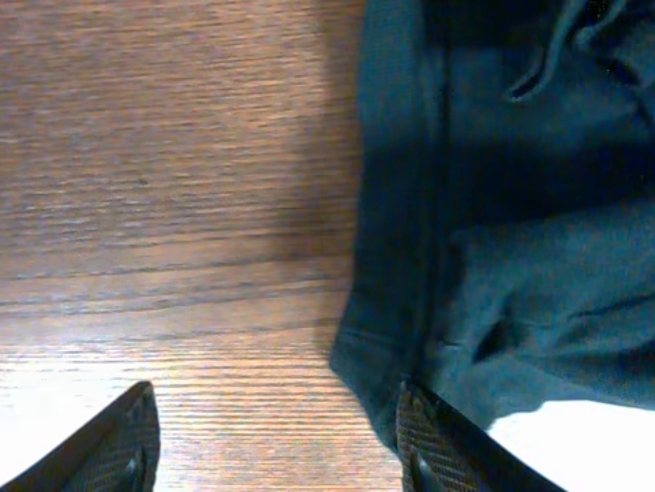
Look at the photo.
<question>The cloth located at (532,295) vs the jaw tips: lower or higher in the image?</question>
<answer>In the image, the cloth located at (532,295) appears higher than the jaw tips.</answer>
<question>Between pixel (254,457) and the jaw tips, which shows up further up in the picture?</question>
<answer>In the picture, the jaw tips appear further up.</answer>
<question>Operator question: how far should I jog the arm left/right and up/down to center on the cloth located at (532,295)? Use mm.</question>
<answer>Translate 72mm to the right and 6mm up.</answer>
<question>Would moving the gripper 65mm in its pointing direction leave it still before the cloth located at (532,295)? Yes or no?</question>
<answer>No.</answer>
